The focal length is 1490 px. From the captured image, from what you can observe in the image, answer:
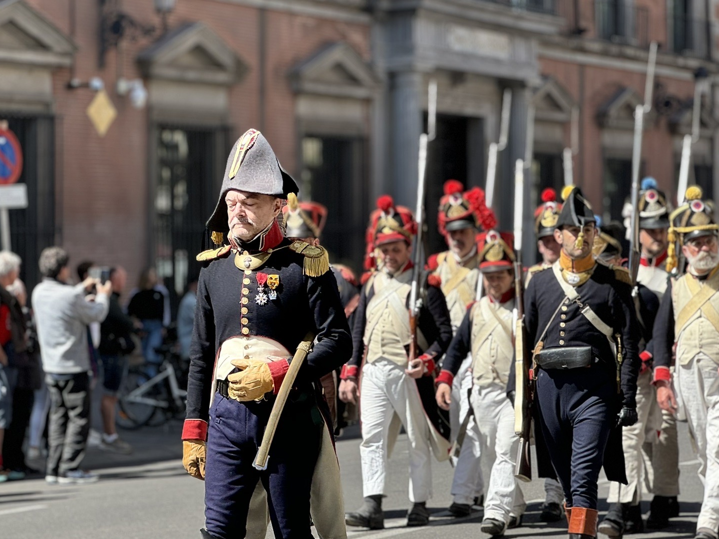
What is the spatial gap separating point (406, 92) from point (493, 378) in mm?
15083

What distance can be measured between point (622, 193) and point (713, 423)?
23027 mm

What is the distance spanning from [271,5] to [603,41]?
1018 cm

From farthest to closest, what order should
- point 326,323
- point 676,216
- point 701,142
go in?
point 701,142
point 676,216
point 326,323

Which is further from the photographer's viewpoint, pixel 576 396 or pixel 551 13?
pixel 551 13

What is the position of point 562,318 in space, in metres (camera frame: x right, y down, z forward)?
(1.02, 0.25, 7.54)

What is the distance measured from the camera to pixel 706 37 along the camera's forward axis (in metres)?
34.2

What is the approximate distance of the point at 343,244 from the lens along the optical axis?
2337cm

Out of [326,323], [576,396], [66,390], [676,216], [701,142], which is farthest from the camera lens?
[701,142]

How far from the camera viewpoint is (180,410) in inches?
596

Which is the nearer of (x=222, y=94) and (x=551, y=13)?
(x=222, y=94)

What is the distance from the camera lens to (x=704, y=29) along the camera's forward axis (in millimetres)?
34100

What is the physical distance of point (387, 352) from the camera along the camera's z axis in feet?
30.9

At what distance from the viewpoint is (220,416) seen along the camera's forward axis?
18.5ft

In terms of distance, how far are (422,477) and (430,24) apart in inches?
606

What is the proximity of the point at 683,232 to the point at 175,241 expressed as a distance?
1252cm

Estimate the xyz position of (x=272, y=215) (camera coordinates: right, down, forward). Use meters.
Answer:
(-0.34, -0.21, 5.73)

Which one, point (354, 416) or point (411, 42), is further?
point (411, 42)

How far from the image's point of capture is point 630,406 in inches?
292

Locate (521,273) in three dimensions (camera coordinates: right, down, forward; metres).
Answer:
(0.89, 0.02, 8.17)

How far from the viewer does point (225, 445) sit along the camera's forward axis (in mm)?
5579

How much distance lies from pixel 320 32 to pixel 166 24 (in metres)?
3.41

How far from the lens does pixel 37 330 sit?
1183cm
